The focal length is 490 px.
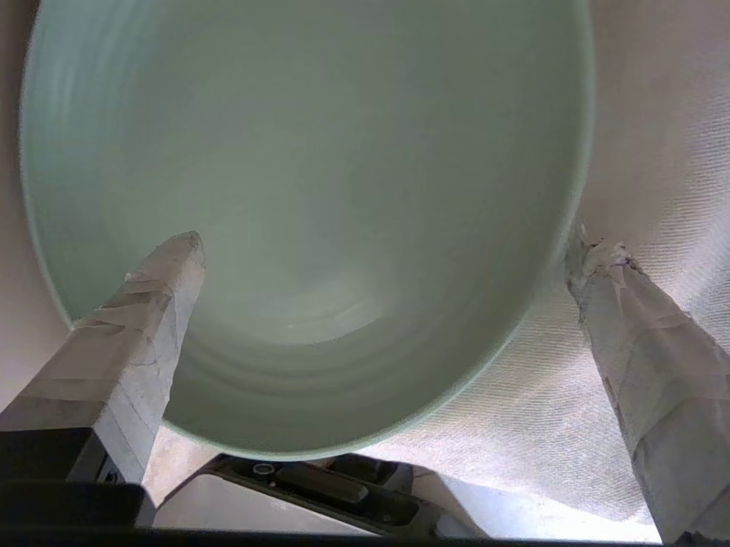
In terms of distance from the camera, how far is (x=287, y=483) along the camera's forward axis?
473 mm

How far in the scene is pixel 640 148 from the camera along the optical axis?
11.2cm

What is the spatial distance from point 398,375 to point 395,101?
0.076 metres

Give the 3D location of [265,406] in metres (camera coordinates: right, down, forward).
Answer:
(-0.032, 0.043, 0.155)

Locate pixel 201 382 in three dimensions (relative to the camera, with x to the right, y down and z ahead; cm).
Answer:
(-5.4, 3.6, 15.8)

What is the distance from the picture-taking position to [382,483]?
494 millimetres

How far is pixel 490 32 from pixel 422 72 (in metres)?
0.019

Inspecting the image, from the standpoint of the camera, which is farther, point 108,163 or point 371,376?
point 108,163

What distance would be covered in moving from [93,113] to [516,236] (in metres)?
0.155

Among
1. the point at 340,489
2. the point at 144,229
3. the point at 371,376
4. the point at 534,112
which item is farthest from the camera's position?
the point at 340,489

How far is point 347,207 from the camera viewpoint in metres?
0.145

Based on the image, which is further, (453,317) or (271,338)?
(271,338)

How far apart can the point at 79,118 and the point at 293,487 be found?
0.399 meters

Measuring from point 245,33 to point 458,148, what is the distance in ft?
0.264

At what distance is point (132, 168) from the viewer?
0.572 ft

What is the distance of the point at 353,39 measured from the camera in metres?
0.137

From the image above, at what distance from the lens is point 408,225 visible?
13.8 cm

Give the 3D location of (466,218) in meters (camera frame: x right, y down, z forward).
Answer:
(0.026, -0.014, 0.129)

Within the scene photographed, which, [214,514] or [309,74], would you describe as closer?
[309,74]

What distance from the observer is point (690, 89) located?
10.6cm

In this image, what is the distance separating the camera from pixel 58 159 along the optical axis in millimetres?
171

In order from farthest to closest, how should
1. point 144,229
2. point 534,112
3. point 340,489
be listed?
point 340,489 > point 144,229 > point 534,112

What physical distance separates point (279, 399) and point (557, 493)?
3.34 inches
